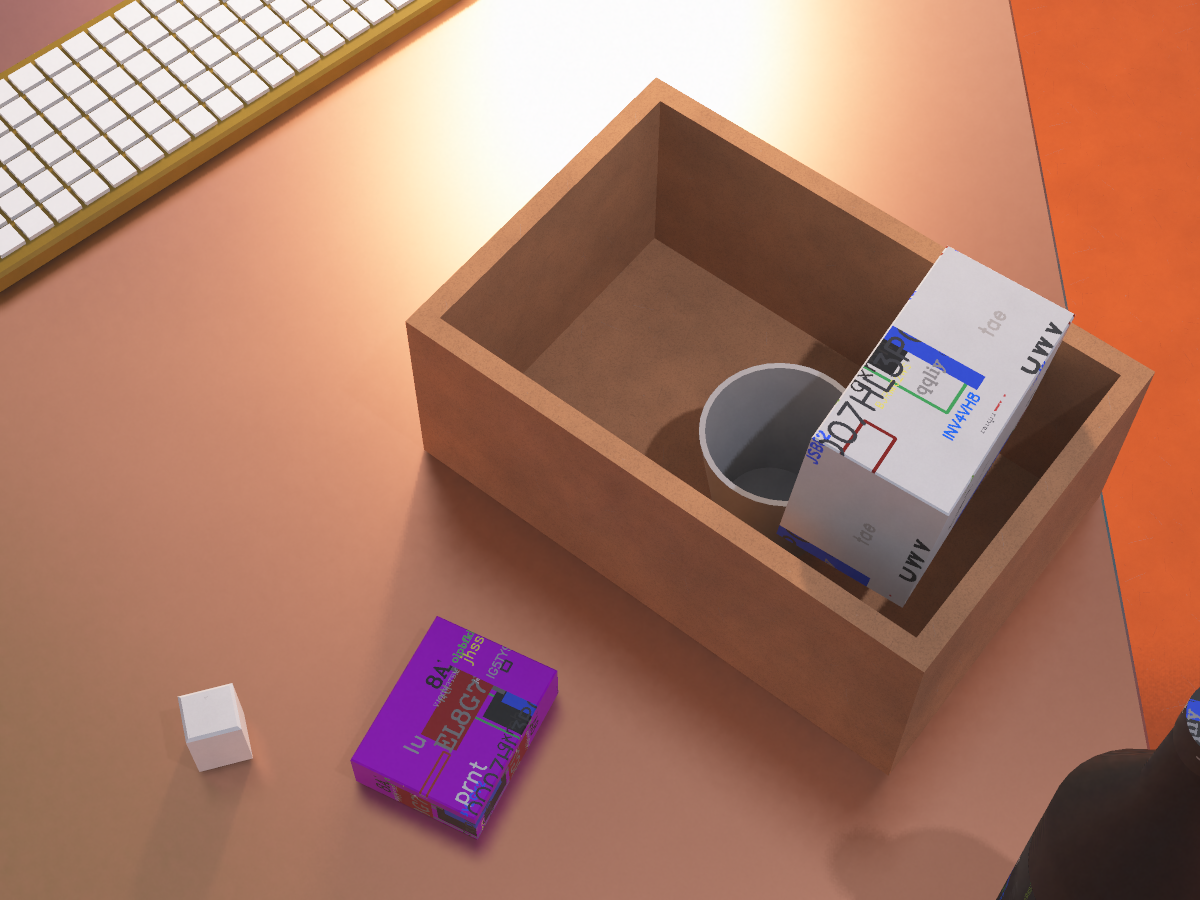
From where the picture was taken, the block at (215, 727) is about 91.6cm away.
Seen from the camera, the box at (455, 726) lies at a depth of 92.9cm.
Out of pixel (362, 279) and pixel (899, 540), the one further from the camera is pixel (362, 279).
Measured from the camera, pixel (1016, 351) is 88.1cm away.
